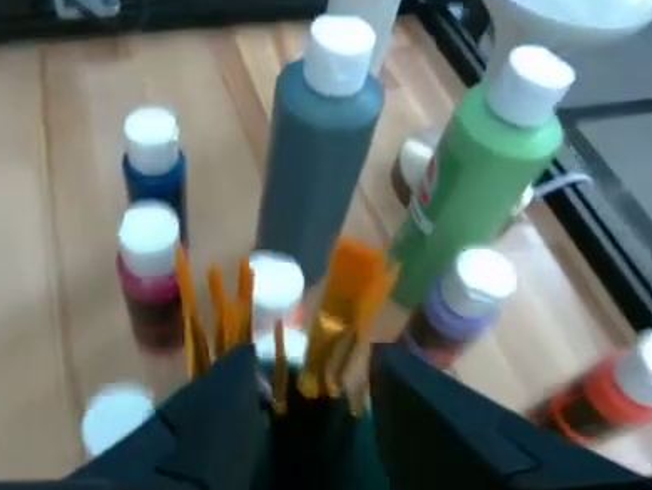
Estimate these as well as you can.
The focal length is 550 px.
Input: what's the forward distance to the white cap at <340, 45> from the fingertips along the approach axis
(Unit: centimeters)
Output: 13.9 centimeters
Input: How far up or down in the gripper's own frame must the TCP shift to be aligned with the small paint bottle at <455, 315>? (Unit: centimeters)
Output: down: 4.9 centimeters
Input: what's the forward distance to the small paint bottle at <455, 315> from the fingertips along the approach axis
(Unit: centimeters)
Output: 13.4 centimeters
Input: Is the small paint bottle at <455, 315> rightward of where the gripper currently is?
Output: yes
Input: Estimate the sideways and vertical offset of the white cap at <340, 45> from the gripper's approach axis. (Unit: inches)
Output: right: 0.6 inches and up: 2.6 inches
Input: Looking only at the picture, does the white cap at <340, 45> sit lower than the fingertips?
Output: no
